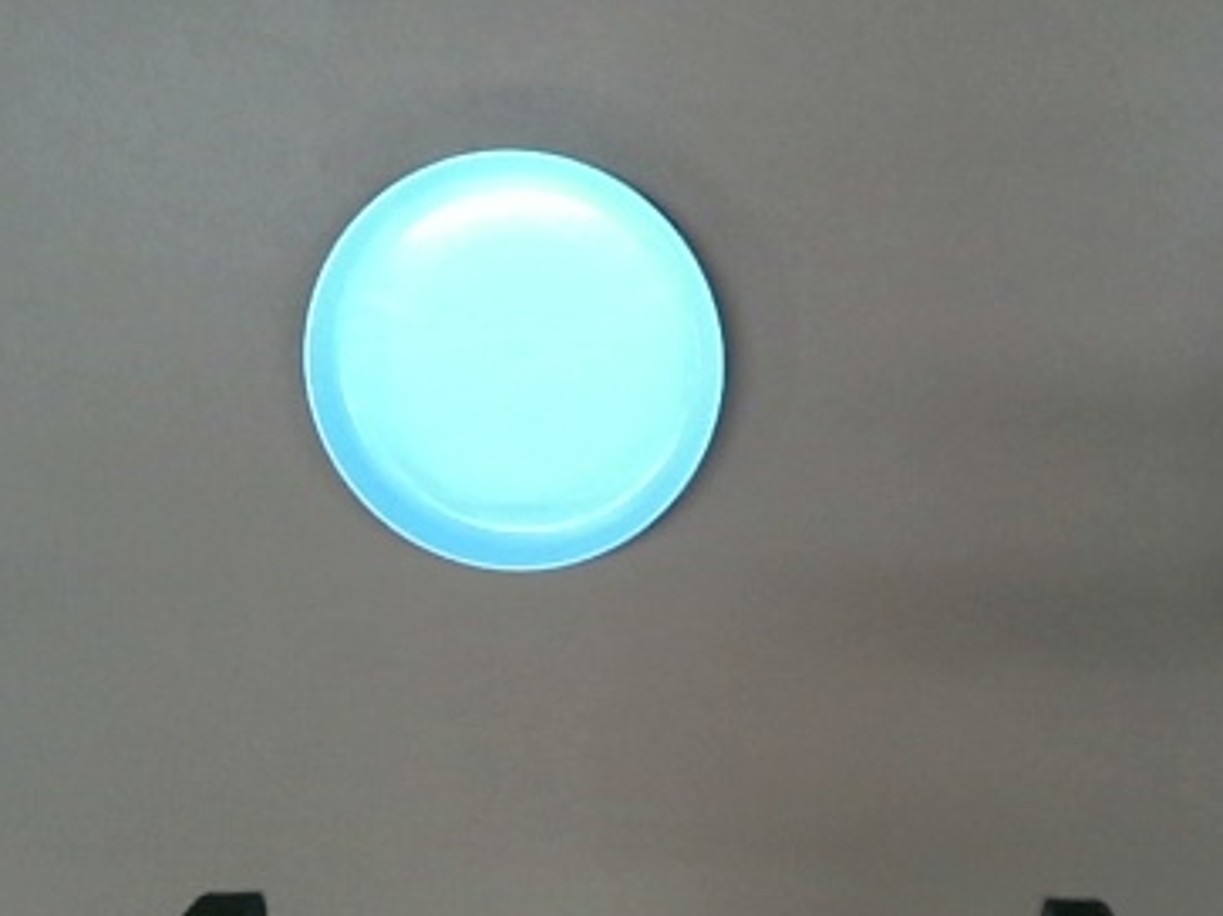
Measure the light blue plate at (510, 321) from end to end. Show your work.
Physical span ~ 18.6 cm
Edge pixels: (304, 360), (722, 360)
Span in the image = 722 - 304 = 418 px
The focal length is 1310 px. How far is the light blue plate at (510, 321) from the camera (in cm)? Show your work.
Distance from the camera = focal length * physical span / span in the image = 1310 * 18.6 / 418 = 58.3 cm
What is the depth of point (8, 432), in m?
0.604
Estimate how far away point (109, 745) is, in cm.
63.0
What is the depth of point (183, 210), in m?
0.585
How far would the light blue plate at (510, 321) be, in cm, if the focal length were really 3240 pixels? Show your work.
Distance from the camera = focal length * physical span / span in the image = 3240 * 18.6 / 418 = 144.2 cm
